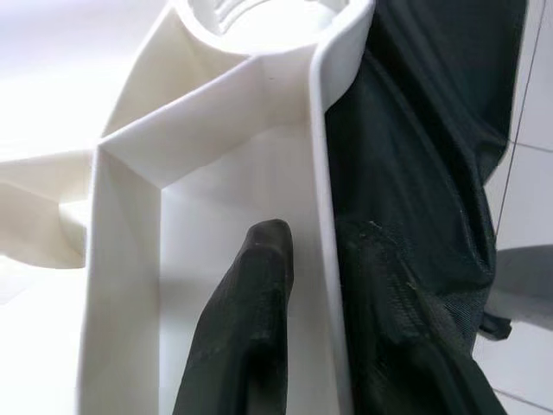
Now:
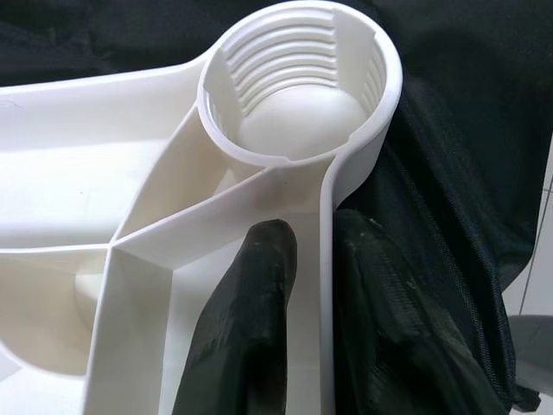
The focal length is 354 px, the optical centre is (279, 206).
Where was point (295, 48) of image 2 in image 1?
out of view
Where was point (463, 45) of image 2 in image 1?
out of view
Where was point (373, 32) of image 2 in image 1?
out of view
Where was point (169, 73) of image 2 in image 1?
out of view
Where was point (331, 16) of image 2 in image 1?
out of view
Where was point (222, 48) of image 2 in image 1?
out of view
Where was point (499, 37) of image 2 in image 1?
out of view
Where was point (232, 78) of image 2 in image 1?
out of view
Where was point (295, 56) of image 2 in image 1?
out of view
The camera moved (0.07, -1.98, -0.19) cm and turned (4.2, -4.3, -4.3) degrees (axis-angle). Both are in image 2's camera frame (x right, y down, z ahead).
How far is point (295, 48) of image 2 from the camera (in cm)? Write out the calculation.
Same point in image 1: out of view, so can't triangulate
Depth ~ 11.4 cm
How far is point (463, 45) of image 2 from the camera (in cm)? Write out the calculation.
Same point in image 1: out of view, so can't triangulate
Depth ~ 12.4 cm
